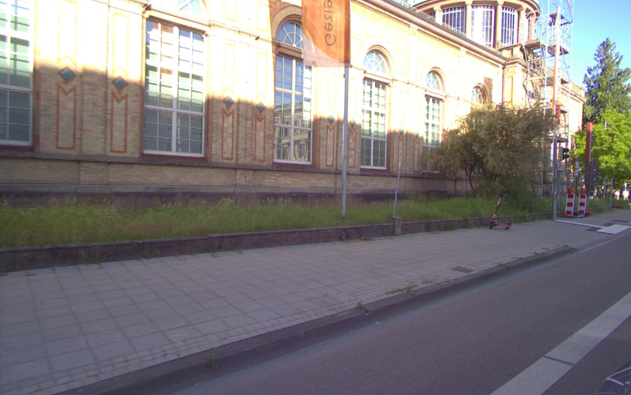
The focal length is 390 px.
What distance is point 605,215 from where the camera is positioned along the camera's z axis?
20.8 metres

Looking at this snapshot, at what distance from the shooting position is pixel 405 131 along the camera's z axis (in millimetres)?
20086

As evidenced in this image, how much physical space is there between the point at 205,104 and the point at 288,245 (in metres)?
7.33

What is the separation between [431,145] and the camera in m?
22.2

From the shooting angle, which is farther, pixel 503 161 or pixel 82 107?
pixel 503 161

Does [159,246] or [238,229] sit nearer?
[159,246]

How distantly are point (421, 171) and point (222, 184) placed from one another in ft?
38.7

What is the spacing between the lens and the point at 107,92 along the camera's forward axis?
1112cm

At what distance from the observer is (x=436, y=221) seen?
11805 millimetres

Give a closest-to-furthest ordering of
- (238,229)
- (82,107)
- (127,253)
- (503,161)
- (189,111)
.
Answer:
1. (127,253)
2. (238,229)
3. (82,107)
4. (189,111)
5. (503,161)

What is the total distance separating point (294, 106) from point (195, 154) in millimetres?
4739

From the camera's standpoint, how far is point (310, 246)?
8.19m

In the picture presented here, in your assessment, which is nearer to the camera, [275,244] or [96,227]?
[96,227]

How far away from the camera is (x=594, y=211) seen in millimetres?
21373

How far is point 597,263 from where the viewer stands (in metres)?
8.25

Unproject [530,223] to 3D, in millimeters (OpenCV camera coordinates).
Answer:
(8190, 956, 14953)

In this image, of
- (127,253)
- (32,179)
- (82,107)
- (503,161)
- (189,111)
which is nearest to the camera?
(127,253)

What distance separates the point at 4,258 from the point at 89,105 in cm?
679

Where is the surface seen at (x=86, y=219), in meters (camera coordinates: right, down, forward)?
(-3.69, 0.34, 6.17)

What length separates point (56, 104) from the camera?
10.3 metres

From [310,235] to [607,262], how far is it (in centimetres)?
634

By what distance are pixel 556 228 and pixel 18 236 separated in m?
15.4

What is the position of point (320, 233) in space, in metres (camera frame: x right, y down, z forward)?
(0.12, 0.80, 8.85)
